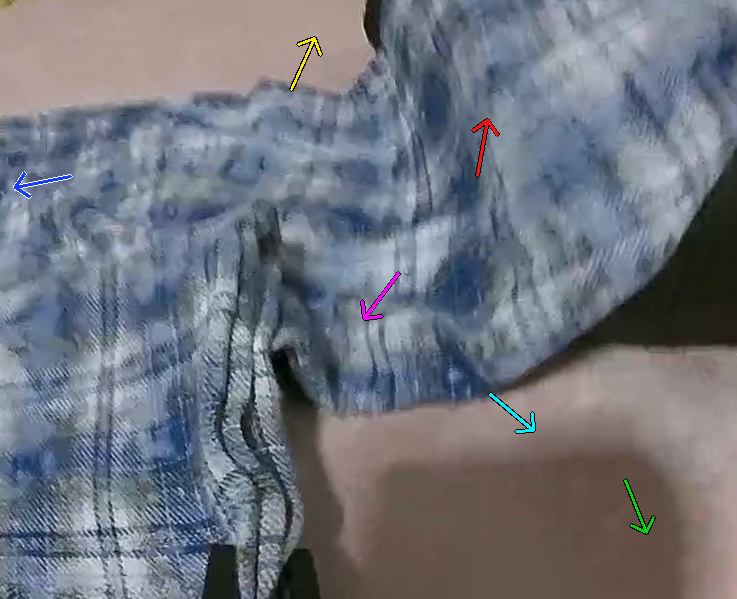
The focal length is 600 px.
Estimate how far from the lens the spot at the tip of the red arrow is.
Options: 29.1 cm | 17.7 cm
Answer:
17.7 cm
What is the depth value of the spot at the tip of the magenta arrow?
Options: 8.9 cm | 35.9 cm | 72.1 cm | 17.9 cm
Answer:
17.9 cm
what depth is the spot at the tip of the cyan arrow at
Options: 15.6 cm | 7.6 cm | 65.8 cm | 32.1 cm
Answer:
15.6 cm
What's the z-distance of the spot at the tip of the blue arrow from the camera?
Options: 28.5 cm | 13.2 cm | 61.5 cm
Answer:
28.5 cm
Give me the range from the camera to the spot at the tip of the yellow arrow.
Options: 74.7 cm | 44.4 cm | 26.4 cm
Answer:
44.4 cm
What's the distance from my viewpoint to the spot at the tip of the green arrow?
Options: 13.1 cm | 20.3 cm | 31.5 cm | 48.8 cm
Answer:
13.1 cm
